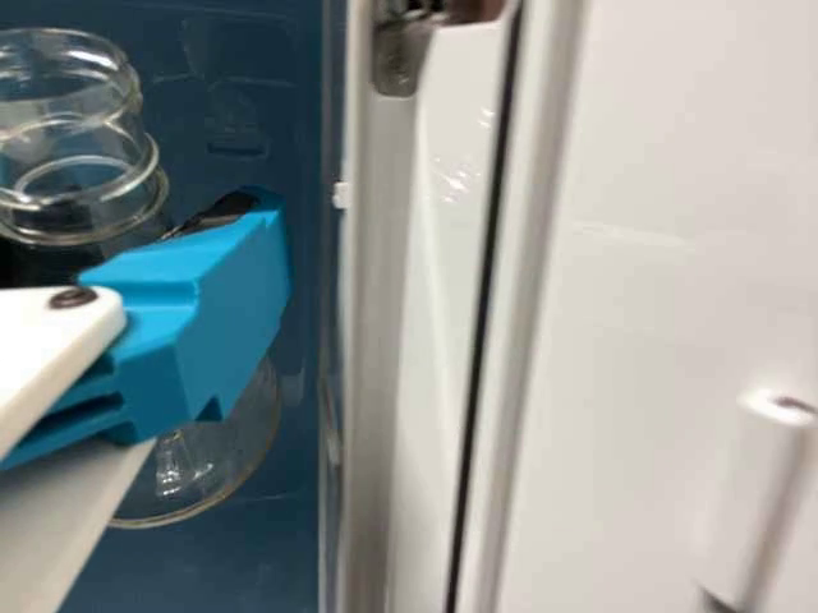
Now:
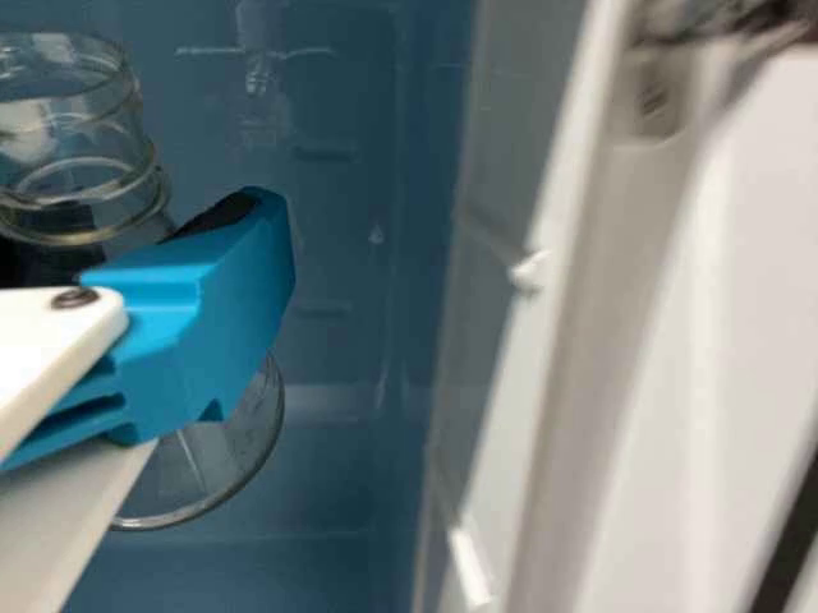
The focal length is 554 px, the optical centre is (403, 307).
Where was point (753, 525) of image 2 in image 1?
[467, 345]
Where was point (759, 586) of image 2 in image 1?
[474, 387]
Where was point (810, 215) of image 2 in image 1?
[471, 131]
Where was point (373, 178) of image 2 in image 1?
[284, 167]
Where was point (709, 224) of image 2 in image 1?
[432, 147]
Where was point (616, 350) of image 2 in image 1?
[398, 248]
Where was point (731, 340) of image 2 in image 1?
[447, 222]
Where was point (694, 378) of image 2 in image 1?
[434, 255]
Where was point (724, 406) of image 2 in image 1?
[448, 269]
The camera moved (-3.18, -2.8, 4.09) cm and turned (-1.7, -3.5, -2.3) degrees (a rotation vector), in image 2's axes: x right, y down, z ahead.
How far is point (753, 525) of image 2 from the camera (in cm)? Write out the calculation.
In image 1: (467, 345)
Lens distortion: small
With the camera's turn undone = (467, 345) rotated by (1.7, 3.5, 2.3) degrees = (500, 332)
Shift in x = 500 − 753 = -253 px
Pixels from centre = 500 − 403 = 97 px
Depth = (focal length × move right − pixels from centre × move ahead) / shift = (554 × (-3.18) − 97 × 4.09) / (-253) = (-1761.72 − 396.73) / (-253) = -2158.45 / (-253) = 8.5 cm
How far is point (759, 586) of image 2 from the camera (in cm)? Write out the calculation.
In image 1: (474, 387)
Lens distortion: small
With the camera's turn undone = (474, 387) rotated by (1.7, 3.5, 2.3) degrees = (505, 374)
Shift in x = 505 − 759 = -254 px
Pixels from centre = 505 − 403 = 102 px
Depth = (focal length × move right − pixels from centre × move ahead) / shift = (554 × (-3.18) − 102 × 4.09) / (-254) = (-1761.72 − 417.18) / (-254) = -2178.9 / (-254) = 8.6 cm
